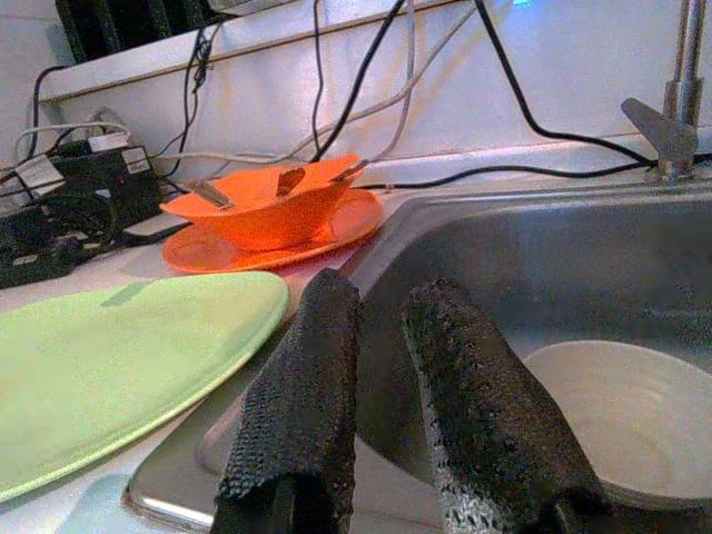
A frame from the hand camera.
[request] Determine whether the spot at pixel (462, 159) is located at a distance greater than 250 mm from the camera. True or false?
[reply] true
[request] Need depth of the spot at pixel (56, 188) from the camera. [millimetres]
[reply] approximately 631 mm
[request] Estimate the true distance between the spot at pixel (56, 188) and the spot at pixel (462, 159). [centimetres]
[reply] approximately 56.7 cm
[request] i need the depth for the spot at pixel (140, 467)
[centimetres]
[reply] approximately 18.9 cm
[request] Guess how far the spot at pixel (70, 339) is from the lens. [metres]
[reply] approximately 0.321 m
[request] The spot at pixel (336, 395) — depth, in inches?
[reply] approximately 2.6 in
